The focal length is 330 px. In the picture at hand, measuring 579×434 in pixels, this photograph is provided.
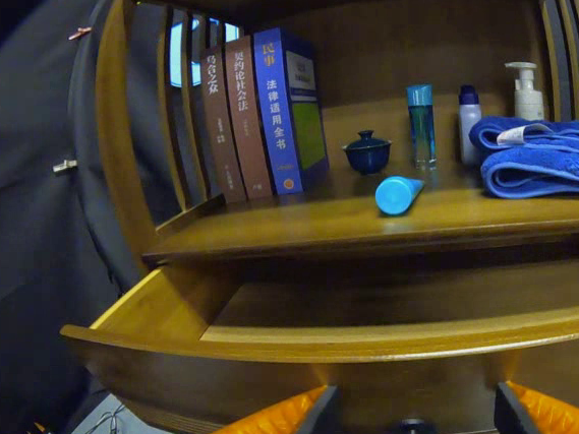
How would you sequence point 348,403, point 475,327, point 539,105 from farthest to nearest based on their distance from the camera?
point 539,105 > point 475,327 > point 348,403

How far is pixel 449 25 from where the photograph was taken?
43.0 cm

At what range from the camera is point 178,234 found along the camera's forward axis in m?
0.377

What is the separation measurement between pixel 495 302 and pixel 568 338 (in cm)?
21.3

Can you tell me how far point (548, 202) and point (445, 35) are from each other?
409mm

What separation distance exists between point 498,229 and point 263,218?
0.234m

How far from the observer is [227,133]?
453 mm

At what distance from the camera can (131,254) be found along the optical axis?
32.5 cm

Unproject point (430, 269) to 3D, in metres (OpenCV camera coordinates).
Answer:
(0.165, 0.071, 0.363)

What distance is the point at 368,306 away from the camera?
33.3 cm

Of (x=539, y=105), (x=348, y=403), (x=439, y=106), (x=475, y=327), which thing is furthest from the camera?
(x=439, y=106)

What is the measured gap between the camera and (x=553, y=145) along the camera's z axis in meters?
0.219

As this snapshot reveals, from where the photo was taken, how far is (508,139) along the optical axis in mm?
247

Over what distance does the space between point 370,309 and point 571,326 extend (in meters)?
0.246

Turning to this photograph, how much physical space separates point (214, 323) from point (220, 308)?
28 mm

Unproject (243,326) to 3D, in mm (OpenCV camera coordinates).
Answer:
(-60, 139, 366)

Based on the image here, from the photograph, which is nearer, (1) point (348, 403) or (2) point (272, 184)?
(1) point (348, 403)

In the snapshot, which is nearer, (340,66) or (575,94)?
(575,94)

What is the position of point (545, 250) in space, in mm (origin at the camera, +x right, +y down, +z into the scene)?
(314, 42, 323)

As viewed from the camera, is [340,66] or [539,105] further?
[340,66]

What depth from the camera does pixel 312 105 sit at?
52.4 cm

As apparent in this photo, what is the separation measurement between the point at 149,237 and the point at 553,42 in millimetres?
637

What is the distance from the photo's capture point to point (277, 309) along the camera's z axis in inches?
14.97
